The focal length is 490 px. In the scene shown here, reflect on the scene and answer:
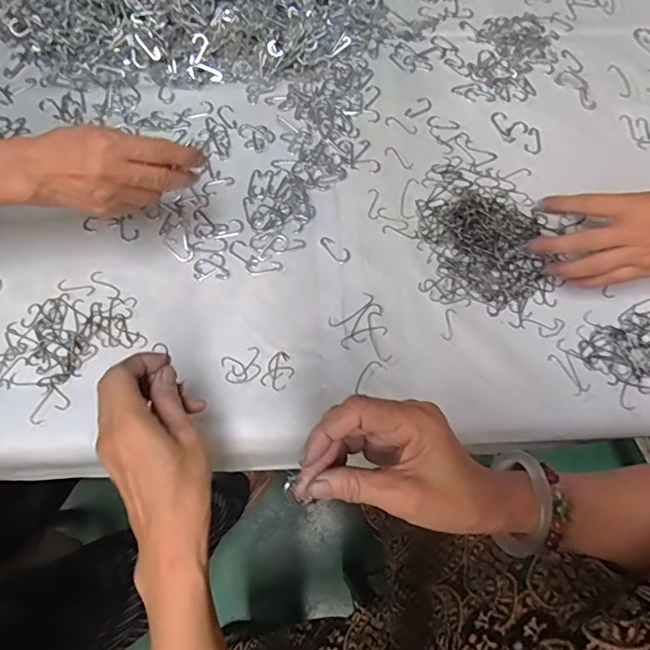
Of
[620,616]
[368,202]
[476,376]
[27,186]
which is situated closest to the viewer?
[620,616]

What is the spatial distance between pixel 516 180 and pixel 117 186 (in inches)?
15.96

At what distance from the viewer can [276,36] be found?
0.55m

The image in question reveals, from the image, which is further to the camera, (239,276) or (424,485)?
(239,276)

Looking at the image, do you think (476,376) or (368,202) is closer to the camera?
(476,376)

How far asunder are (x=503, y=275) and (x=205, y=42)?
16.79 inches

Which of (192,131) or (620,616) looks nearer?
(620,616)

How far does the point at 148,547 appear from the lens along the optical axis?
0.29 metres

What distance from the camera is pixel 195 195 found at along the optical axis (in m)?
0.53

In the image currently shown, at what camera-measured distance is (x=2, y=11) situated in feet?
1.97

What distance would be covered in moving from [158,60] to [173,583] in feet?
1.81

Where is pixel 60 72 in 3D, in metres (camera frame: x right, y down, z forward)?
(-0.308, -0.294, 0.572)

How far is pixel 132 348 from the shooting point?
47.3cm

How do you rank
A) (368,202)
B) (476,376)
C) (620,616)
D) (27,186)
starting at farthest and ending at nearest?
(368,202) → (476,376) → (27,186) → (620,616)

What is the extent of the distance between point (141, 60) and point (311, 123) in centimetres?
21.8

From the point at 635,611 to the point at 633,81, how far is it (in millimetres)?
586

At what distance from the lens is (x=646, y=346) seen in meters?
0.47

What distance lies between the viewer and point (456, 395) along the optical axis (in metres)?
0.46

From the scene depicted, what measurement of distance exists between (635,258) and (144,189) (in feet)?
1.37

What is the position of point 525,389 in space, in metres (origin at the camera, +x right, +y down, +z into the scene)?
(0.188, 0.060, 0.461)

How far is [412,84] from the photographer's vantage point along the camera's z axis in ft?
1.90

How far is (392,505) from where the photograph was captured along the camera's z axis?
0.27 meters

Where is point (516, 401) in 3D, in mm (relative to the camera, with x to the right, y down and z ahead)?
(178, 71, 458)
